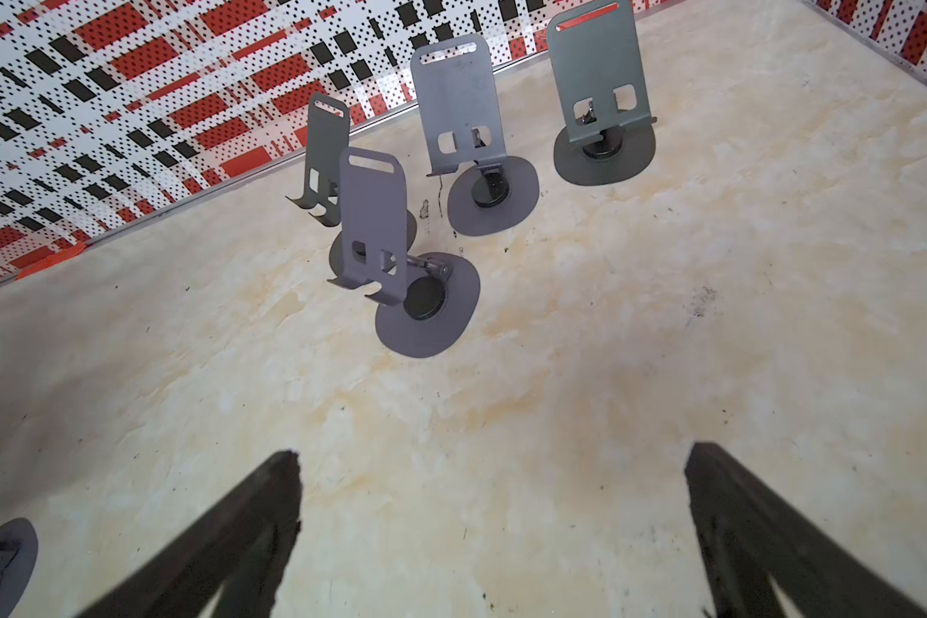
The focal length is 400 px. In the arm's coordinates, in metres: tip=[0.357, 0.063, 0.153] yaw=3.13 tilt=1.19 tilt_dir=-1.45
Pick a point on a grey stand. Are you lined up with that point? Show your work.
Grey stand: pixel (588, 83)
Spot straight below the gripper: (580, 547)
Offset right in the image: about 0.052 m
Offset up in the image: about 0.241 m
Image right, in the arm's axes = (cos(yaw), sin(yaw)) = (cos(3.13), sin(3.13)) = (-1.000, 0.012)
Image up, in the arm's axes = (-sin(yaw), cos(yaw)) = (-0.012, -1.000)
Move = offset right * image right + offset up * image up = 0.052 * (-1.000, 0.012) + 0.241 * (-0.012, -1.000) = (-0.055, -0.240) m
Goal = tip + move = (0.357, 0.063) + (-0.055, -0.240) = (0.302, -0.177) m
Distance to move = sqrt((-0.055)^2 + (-0.240)^2) = 0.246 m
Lined up (within 0.02 m)? 0.246 >= 0.02, so no
